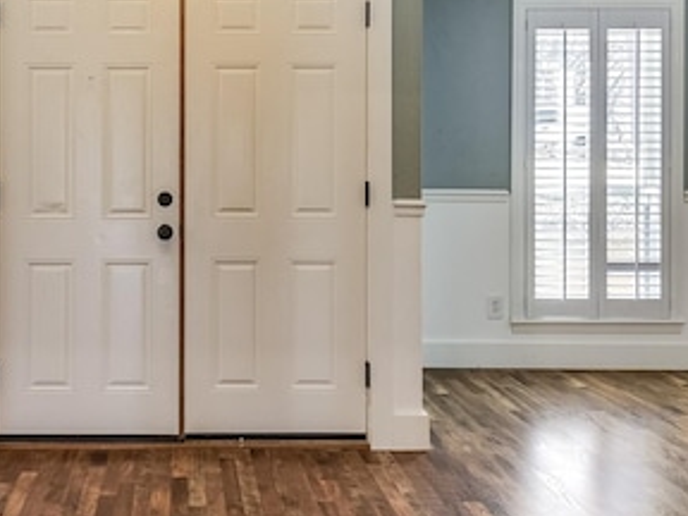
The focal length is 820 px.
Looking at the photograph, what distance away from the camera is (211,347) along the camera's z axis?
359 centimetres

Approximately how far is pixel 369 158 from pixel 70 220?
4.38 feet

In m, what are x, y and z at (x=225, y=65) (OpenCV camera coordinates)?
(-0.51, -0.84, 3.47)

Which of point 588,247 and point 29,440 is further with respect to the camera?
point 588,247

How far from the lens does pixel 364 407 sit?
147 inches

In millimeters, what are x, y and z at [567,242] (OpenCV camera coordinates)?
(1276, -116, 5191)

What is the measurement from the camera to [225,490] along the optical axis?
10.3ft

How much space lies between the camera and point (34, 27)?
10.7 feet

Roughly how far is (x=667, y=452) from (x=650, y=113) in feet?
7.02

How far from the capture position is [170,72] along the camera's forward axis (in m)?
3.43

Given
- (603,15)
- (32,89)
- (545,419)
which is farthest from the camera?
(603,15)

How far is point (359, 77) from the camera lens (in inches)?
141

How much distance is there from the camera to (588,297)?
17.2 feet

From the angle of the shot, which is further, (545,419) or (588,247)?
(588,247)

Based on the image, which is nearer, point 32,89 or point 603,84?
point 32,89

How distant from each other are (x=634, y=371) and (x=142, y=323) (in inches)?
122

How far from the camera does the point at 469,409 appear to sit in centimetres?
439

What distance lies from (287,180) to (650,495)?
1.81 meters

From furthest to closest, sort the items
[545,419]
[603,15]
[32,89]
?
[603,15]
[545,419]
[32,89]

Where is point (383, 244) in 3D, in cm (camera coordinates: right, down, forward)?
(16, -7, 366)

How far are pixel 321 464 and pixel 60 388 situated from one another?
1145mm

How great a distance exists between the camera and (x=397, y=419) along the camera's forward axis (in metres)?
3.72

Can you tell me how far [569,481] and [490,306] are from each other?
5.78ft
